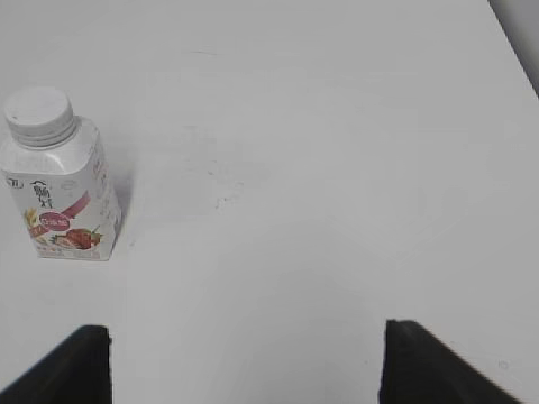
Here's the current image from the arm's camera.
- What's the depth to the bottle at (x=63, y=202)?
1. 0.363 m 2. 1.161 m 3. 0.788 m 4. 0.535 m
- 1
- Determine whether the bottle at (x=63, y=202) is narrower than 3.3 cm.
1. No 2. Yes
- 1
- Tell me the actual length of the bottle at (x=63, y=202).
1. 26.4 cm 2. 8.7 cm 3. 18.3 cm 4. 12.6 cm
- 4
